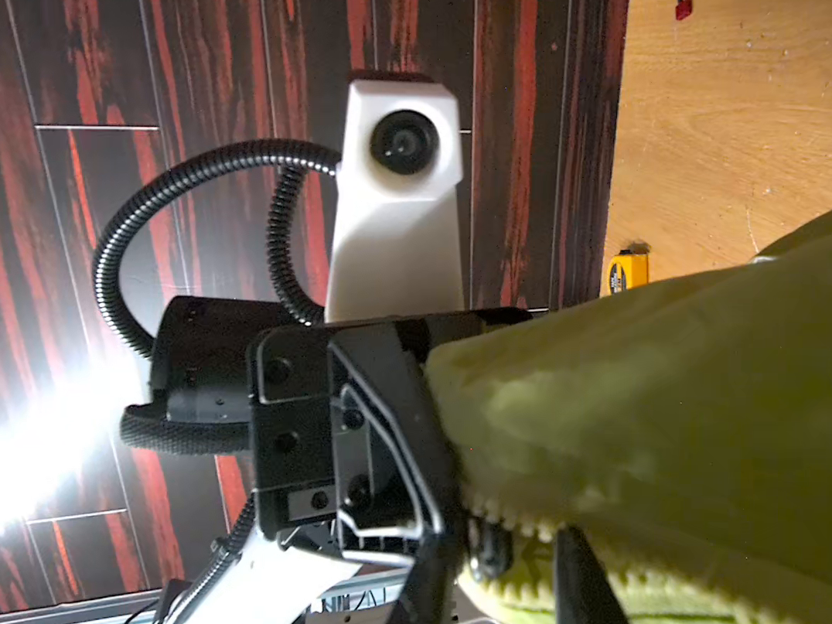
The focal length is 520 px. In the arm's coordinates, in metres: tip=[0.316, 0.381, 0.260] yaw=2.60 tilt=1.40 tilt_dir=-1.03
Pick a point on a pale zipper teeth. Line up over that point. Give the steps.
Pale zipper teeth: pixel (541, 531)
Where the gripper would land: (489, 558)
Gap right in the picture ≈ -0.004 m
Gap up in the picture ≈ 0.001 m
Picture right, in the arm's axes = (cos(yaw), sin(yaw)) = (cos(2.60), sin(2.60)) = (-0.857, 0.516)
Picture up, in the arm's axes = (-sin(yaw), cos(yaw)) = (-0.516, -0.857)
Move = gap right · picture right + gap up · picture up = -0.004 · (-0.857, 0.516) + 0.001 · (-0.516, -0.857) = (0.003, -0.003) m
Target = tip + move = (0.316, 0.381) + (0.003, -0.003) = (0.319, 0.378) m
Length of the move = √(0.003² + (-0.003)²) = 0.004 m
Lined up to begin with (within 0.02 m)? 0.004 < 0.02, so yes
